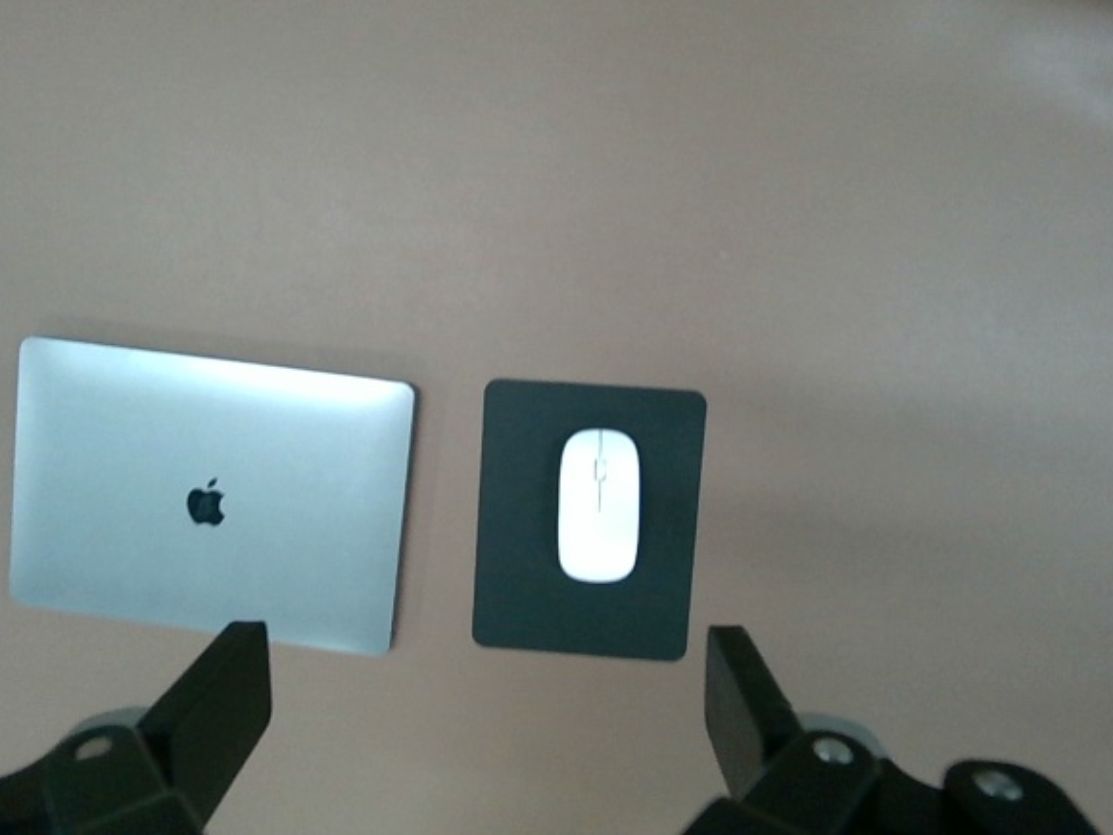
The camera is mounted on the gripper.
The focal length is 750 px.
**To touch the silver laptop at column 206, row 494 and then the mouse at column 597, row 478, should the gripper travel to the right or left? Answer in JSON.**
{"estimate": "right"}

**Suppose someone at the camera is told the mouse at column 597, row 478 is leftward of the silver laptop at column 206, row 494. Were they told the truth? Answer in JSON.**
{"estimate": "no"}

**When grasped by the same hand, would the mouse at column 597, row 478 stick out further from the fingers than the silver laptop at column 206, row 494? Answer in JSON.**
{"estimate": "no"}

